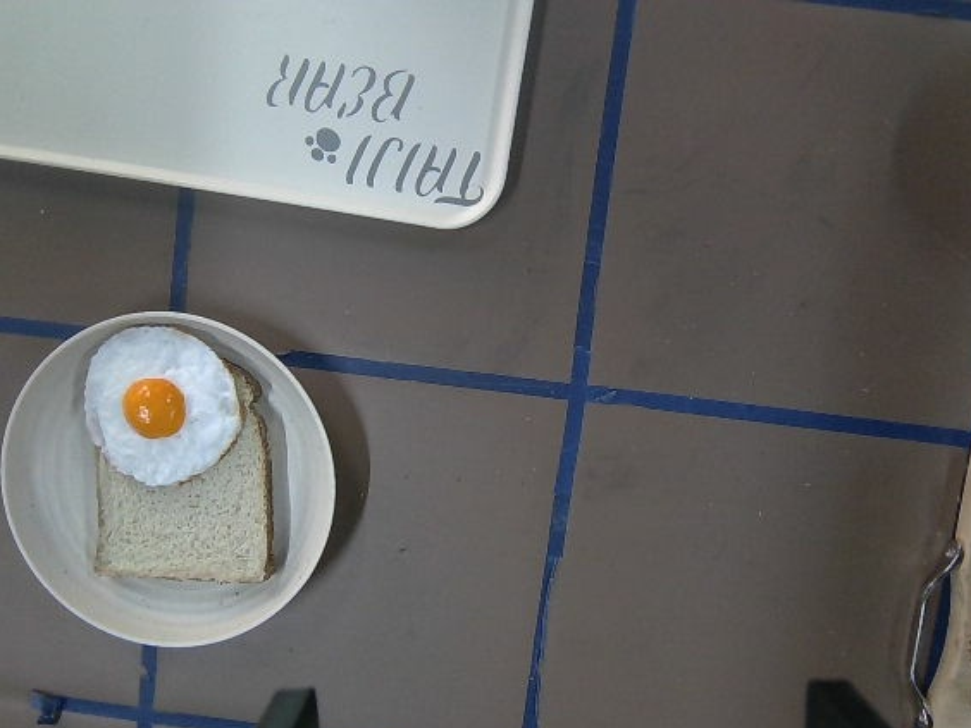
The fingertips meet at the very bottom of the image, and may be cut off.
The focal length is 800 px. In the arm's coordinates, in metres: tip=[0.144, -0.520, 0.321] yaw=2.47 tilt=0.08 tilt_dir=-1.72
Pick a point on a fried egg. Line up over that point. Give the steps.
Fried egg: pixel (162, 413)
Spot straight below the gripper: (541, 485)
Error right in the image ≈ -0.216 m
Error up in the image ≈ 0.050 m
Image right, in the arm's axes = (cos(yaw), sin(yaw)) = (cos(2.47), sin(2.47)) = (-0.783, 0.622)
Image up, in the arm's axes = (-sin(yaw), cos(yaw)) = (-0.622, -0.783)
Move = error right * image right + error up * image up = -0.216 * (-0.783, 0.622) + 0.050 * (-0.622, -0.783) = (0.138, -0.174) m
Target = tip + move = (0.144, -0.520) + (0.138, -0.174) = (0.282, -0.694) m
Distance to move = sqrt(0.138^2 + (-0.174)^2) = 0.222 m
Lined up before moving (within 0.02 m)? 0.222 >= 0.02, so no
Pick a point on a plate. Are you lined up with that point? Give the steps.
Plate: pixel (49, 455)
Spot straight below the gripper: (541, 485)
Error right in the image ≈ -0.297 m
Error up in the image ≈ 0.025 m
Image right, in the arm's axes = (cos(yaw), sin(yaw)) = (cos(2.47), sin(2.47)) = (-0.783, 0.622)
Image up, in the arm's axes = (-sin(yaw), cos(yaw)) = (-0.622, -0.783)
Move = error right * image right + error up * image up = -0.297 * (-0.783, 0.622) + 0.025 * (-0.622, -0.783) = (0.217, -0.204) m
Target = tip + move = (0.144, -0.520) + (0.217, -0.204) = (0.361, -0.724) m
Distance to move = sqrt(0.217^2 + (-0.204)^2) = 0.298 m
Lined up (within 0.02 m)? 0.298 >= 0.02, so no
